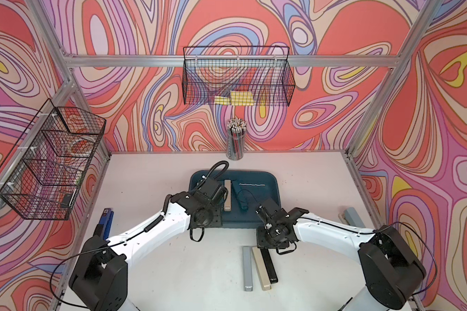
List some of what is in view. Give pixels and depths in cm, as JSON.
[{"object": "clear cup of pencils", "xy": [236, 137], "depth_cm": 109.3}, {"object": "grey bar", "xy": [247, 251], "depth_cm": 87.9}]
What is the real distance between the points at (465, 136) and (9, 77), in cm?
122.9
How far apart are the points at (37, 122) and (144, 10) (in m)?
0.48
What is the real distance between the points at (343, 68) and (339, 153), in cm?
41.2
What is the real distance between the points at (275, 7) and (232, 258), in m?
0.84
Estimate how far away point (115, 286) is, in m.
0.42
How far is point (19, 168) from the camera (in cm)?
67.6
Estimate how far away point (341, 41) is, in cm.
89.7
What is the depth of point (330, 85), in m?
1.01
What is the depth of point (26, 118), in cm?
74.3
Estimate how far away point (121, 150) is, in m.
1.25
